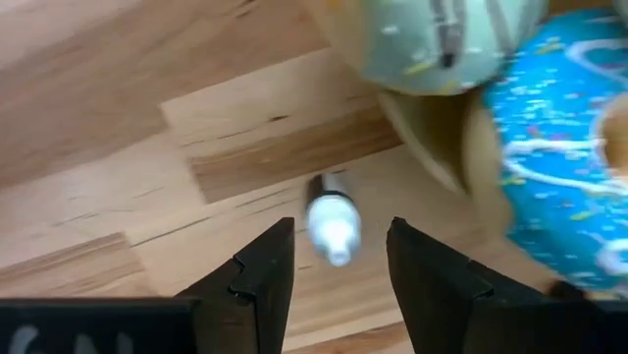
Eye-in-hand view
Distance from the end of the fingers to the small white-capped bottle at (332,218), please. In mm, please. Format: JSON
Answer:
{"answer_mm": 9}
